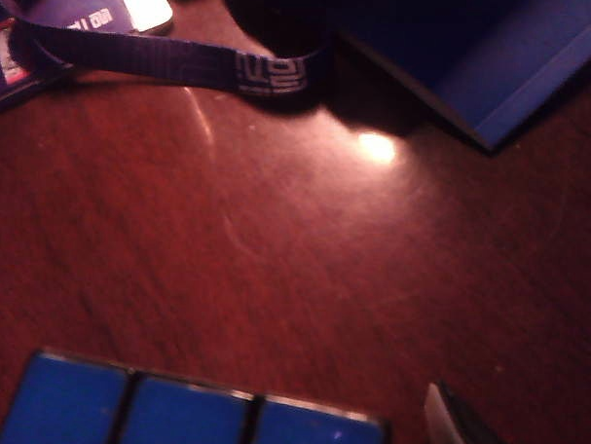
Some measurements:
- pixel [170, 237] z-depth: 143 millimetres
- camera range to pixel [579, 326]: 114 millimetres
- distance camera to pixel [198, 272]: 137 millimetres
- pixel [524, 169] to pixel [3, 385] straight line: 168 millimetres
